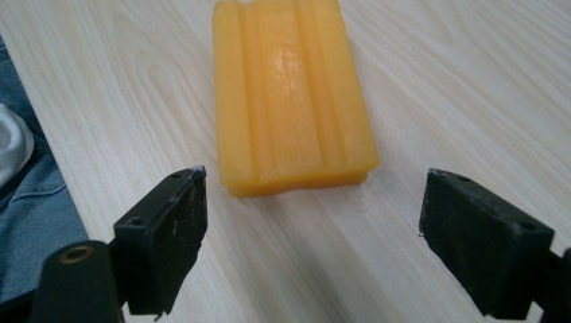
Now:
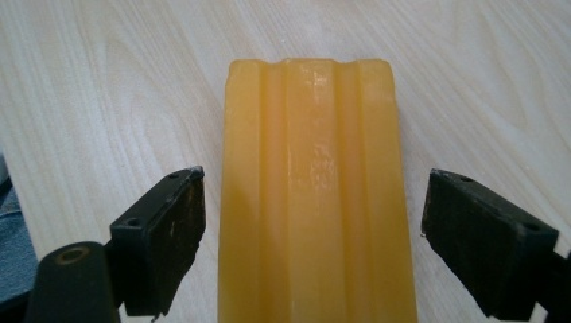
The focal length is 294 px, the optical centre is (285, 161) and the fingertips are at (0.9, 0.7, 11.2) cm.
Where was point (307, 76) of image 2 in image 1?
[274, 9]
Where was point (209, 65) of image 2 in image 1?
[198, 26]
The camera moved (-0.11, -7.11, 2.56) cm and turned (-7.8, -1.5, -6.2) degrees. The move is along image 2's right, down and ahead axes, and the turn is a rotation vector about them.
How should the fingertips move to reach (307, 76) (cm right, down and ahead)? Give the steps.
In image 1: (274, 9)
Lens distortion: small
Corrected for the turn = (274, 9) rotated by (7.8, 1.5, 6.2) degrees = (301, -46)
Parallax in y = -46 - 76 = -122 px
Pixels from centre = -46 - 161 = -207 px
Depth = (focal length × move down - pixels from centre × move ahead) / parallax = (294 × (-7.11) - (-207) × 2.56) / (-122) = (-2090.34 - (-529.92)) / (-122) = -1560.42 / (-122) = 12.8 cm
Right of the camera = (x - centre x) × depth / focal length = (307 - 285) × 12.8 / 294 = 1.0 cm
Down from the camera = (y - centre y) × depth / focal length = (76 - 161) × 12.8 / 294 = -3.7 cm
Offset = (right, down, depth) - fingertips = (1.0, -3.7, 12.8) - (0.9, 0.7, 11.2) = (0.1, -4.4, 1.6) cm
Between the fingers? no
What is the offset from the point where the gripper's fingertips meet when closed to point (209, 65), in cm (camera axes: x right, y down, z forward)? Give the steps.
In image 1: (198, 26)
Lens distortion: small
Corrected for the turn = (198, 26) rotated by (7.8, 1.5, 6.2) degrees = (218, -34)
Parallax in y = -34 - 65 = -99 px
Pixels from centre = -34 - 161 = -195 px
Depth = (focal length × move down - pixels from centre × move ahead) / parallax = (294 × (-7.11) - (-195) × 2.56) / (-99) = (-2090.34 - (-499.2)) / (-99) = -1591.14 / (-99) = 16.1 cm
Right of the camera = (x - centre x) × depth / focal length = (209 - 285) × 16.1 / 294 = -4.2 cm
Down from the camera = (y - centre y) × depth / focal length = (65 - 161) × 16.1 / 294 = -5.3 cm
Offset = (right, down, depth) - fingertips = (-4.2, -5.3, 16.1) - (0.9, 0.7, 11.2) = (-5.1, -6.0, 4.9) cm
Between the fingers? no
